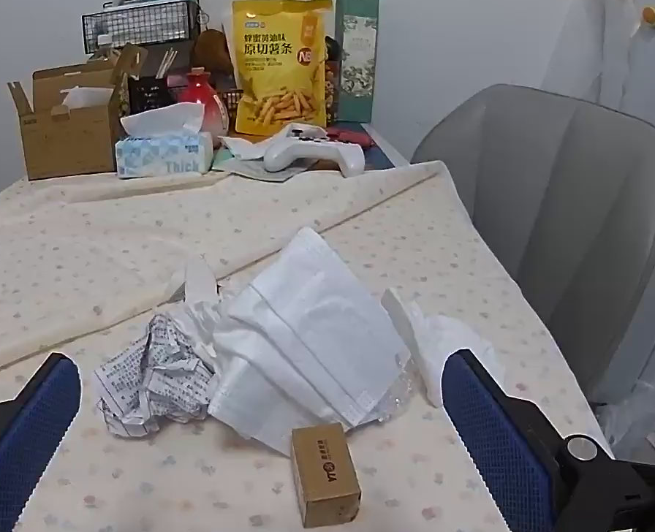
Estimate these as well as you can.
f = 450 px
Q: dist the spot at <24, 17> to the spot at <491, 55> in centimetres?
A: 126.7 cm
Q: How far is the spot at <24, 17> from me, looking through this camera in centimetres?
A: 85.6 cm
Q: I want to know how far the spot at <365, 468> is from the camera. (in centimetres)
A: 23.8 cm
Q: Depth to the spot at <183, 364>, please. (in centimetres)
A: 23.8 cm
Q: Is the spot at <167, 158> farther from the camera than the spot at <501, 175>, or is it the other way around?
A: the spot at <501, 175>
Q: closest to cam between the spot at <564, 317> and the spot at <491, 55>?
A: the spot at <564, 317>
